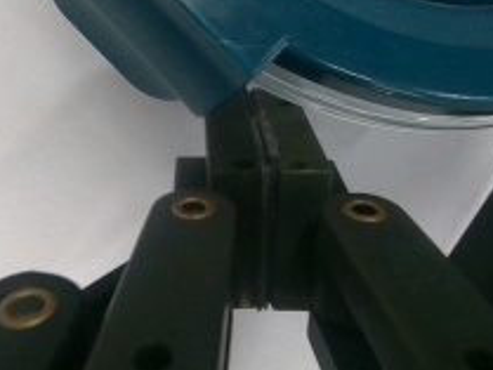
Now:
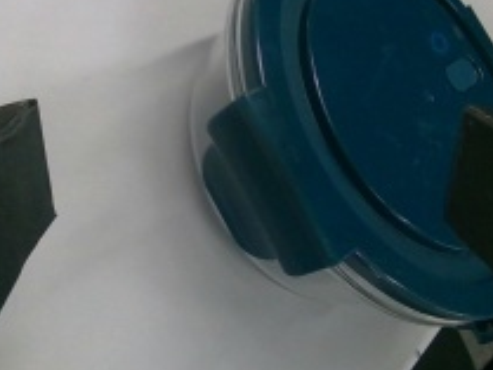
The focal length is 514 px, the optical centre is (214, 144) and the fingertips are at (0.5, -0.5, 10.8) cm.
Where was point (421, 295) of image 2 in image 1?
[440, 90]
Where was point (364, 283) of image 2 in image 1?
[328, 94]
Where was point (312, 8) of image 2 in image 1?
out of view
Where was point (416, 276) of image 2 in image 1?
[426, 60]
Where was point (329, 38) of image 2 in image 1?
out of view
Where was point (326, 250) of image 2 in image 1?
[230, 59]
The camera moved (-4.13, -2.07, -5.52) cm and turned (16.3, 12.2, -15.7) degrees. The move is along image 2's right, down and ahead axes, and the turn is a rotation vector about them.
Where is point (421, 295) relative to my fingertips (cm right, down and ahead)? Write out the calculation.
Same point in image 1: (440, 90)
Lens distortion: small
Corrected for the turn = (440, 90) rotated by (-16.3, -12.2, 15.7) degrees = (310, 281)
Shift in x = 310 − 421 = -111 px
Pixels from centre = 310 − 214 = 96 px
Depth = (focal length × move right − pixels from centre × move ahead) ÷ shift = (514 × (-4.13) − 96 × (-5.52)) ÷ (-111) = (-2122.82 − (-529.92)) ÷ (-111) = -1592.9 ÷ (-111) = 14.4 cm
Right of the camera = (x − centre x) × depth ÷ focal length = (421 − 214) × 14.4 ÷ 514 = 5.8 cm
Down from the camera = (y − centre y) × depth ÷ focal length = (295 − 144) × 14.4 ÷ 514 = 4.2 cm
From the fingertips = (right, down, depth) − fingertips = (5.8, 4.2, 14.4) − (0.5, -0.5, 10.8) = (5.3, 4.7, 3.6) cm
Is that point where the fingertips would close? no
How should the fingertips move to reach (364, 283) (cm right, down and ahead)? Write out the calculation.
Same point in image 1: (328, 94)
Lens distortion: small
Corrected for the turn = (328, 94) rotated by (-16.3, -12.2, 15.7) degrees = (208, 258)
Shift in x = 208 − 364 = -156 px
Pixels from centre = 208 − 214 = -6 px
Depth = (focal length × move right − pixels from centre × move ahead) ÷ shift = (514 × (-4.13) − (-6) × (-5.52)) ÷ (-156) = (-2122.82 − 33.12) ÷ (-156) = -2155.94 ÷ (-156) = 13.8 cm
Right of the camera = (x − centre x) × depth ÷ focal length = (364 − 214) × 13.8 ÷ 514 = 4.0 cm
Down from the camera = (y − centre y) × depth ÷ focal length = (283 − 144) × 13.8 ÷ 514 = 3.7 cm
From the fingertips = (right, down, depth) − fingertips = (4.0, 3.7, 13.8) − (0.5, -0.5, 10.8) = (3.5, 4.2, 3.0) cm
Is that point where the fingertips would close? no
